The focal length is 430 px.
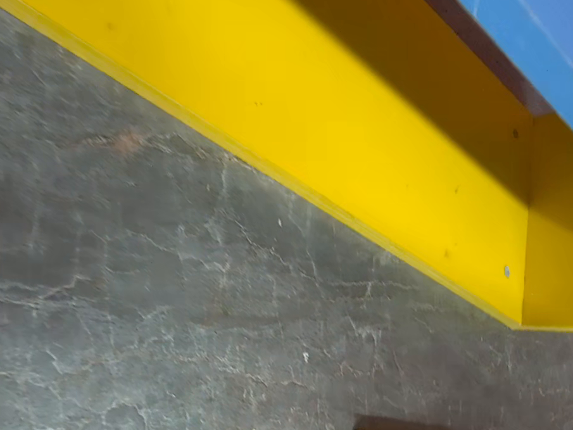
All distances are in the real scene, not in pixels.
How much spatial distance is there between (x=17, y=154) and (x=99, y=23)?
7.5 centimetres

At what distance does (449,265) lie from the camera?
0.382 metres

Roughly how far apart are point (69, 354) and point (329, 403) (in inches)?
6.86

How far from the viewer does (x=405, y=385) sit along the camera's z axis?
341mm

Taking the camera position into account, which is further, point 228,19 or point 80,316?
point 228,19

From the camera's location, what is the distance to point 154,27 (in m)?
0.225

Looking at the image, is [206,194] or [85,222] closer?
[85,222]

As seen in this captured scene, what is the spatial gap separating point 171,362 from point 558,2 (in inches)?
7.91

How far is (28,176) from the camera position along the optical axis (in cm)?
17.5

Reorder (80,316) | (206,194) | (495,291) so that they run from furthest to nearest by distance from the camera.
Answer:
1. (495,291)
2. (206,194)
3. (80,316)

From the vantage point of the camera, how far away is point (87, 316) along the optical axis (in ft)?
0.601

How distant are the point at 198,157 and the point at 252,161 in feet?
0.122

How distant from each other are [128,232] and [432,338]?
0.264 m

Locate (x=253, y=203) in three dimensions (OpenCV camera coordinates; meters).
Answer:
(-0.022, -0.006, 0.268)

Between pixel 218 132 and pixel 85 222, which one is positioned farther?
pixel 218 132

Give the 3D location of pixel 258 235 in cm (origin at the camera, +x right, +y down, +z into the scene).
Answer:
(-1.9, 1.2, 26.7)

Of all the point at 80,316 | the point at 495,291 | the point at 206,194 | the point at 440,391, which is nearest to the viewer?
the point at 80,316

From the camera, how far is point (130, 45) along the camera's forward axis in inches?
8.41

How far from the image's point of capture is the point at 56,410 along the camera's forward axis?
0.166m

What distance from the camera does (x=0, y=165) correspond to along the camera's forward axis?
6.56 inches

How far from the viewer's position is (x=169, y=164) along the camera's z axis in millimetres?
231

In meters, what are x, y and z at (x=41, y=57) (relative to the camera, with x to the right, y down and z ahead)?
(-0.118, -0.073, 0.190)

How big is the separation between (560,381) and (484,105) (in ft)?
0.885
